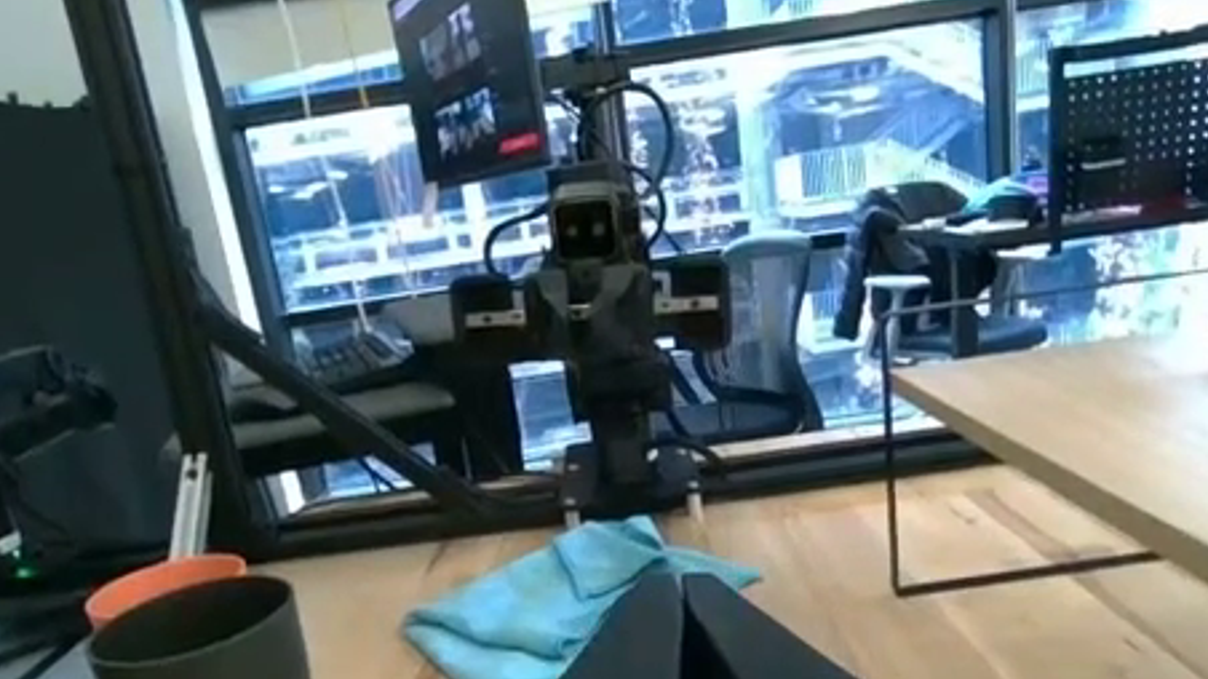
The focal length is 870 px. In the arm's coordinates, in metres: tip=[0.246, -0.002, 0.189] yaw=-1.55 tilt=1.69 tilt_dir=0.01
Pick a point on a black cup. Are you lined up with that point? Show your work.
Black cup: at (199, 661)
Going straight down, the gripper lands: below the image
Error right in the image ≈ -0.167 m
Error up in the image ≈ 0.181 m
Image right, in the arm's axes = (cos(yaw), sin(yaw)) = (cos(-1.55), sin(-1.55)) = (0.021, -1.000)
Image up, in the arm's axes = (-sin(yaw), cos(yaw)) = (1.000, 0.021)
Move = error right × image right + error up × image up = -0.167 × (0.021, -1.000) + 0.181 × (1.000, 0.021) = (0.177, 0.171) m
New position = tip + move = (0.246, -0.002) + (0.177, 0.171) = (0.423, 0.169) m
Distance to move = √(0.177² + 0.171²) = 0.246 m
Lined up (within 0.02 m)? 0.246 ≥ 0.02, so no
